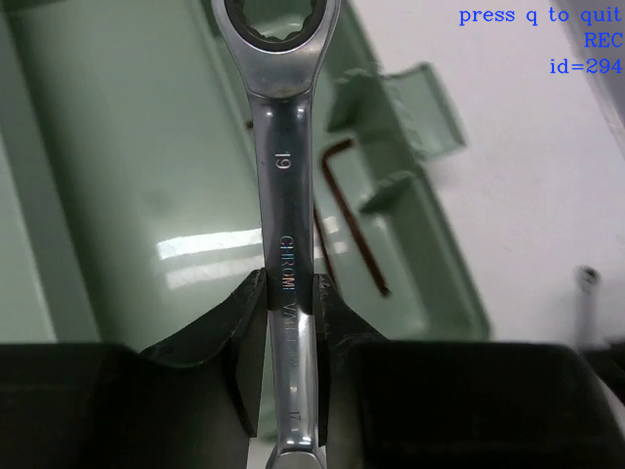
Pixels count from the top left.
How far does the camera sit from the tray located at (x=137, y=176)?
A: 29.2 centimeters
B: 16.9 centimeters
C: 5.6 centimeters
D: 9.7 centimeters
A
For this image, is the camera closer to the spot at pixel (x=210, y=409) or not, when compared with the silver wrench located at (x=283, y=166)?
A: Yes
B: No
A
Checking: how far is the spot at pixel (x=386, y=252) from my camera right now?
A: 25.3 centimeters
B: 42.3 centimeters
B
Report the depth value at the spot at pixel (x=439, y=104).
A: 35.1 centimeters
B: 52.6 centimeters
A
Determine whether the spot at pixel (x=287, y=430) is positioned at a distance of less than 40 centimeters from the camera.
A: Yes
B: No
A
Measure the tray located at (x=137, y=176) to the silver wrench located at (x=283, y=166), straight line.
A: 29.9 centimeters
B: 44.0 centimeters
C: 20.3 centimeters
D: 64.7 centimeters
C
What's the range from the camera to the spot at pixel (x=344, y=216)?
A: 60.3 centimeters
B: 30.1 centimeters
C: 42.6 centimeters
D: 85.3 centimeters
C
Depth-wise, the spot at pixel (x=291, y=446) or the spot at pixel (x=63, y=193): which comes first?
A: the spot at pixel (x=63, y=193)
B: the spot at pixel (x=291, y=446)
B
